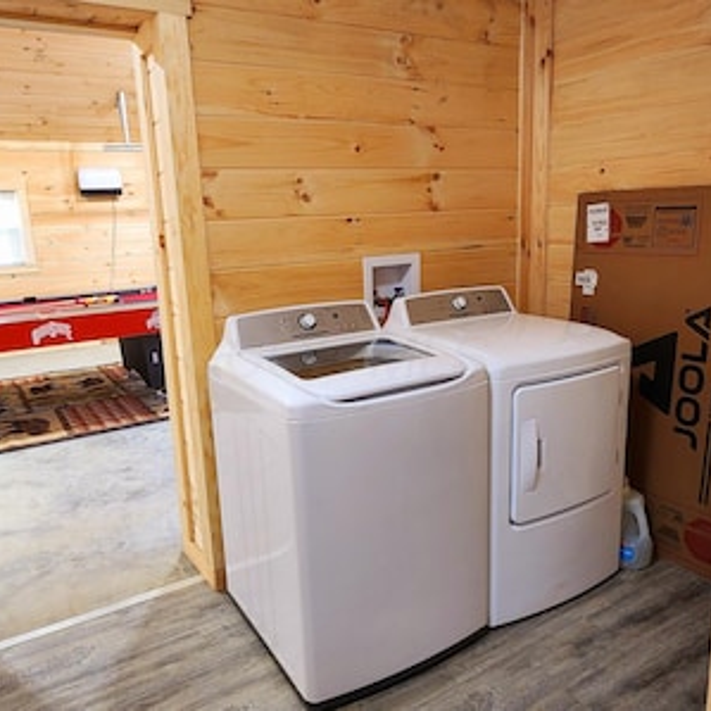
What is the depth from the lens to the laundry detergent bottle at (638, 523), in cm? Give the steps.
Opposite edges: (629, 485), (629, 570)
True size across the line of sight: about 31.1 cm
Apparent size = 570 - 485 = 85 px
Focal length: about 630 px
Distance from the camera = focal length * true size / apparent size = 630 * 31.1 / 85 = 230.5 cm
